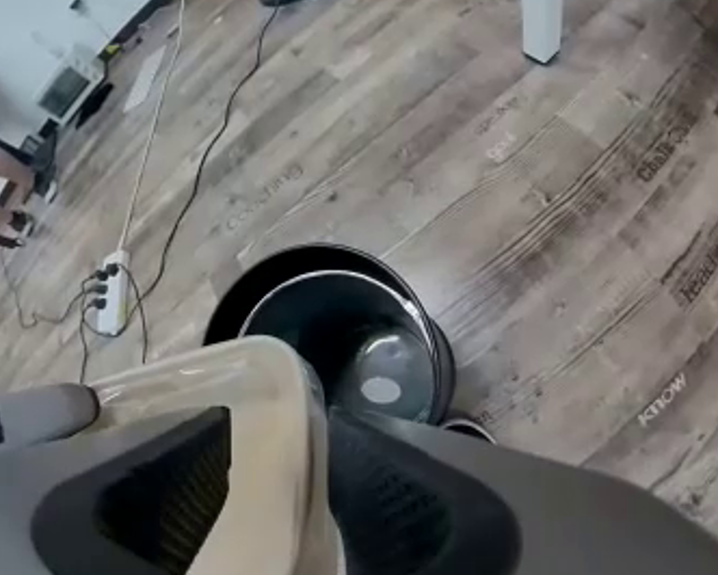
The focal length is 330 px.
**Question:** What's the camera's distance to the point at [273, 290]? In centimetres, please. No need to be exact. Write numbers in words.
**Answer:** thirty-two centimetres

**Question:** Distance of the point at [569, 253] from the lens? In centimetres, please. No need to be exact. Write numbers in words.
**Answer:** forty-seven centimetres

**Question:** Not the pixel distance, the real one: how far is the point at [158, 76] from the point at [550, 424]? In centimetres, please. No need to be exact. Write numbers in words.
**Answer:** one hundred sixty-five centimetres

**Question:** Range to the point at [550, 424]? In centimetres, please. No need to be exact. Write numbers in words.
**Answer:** forty-three centimetres

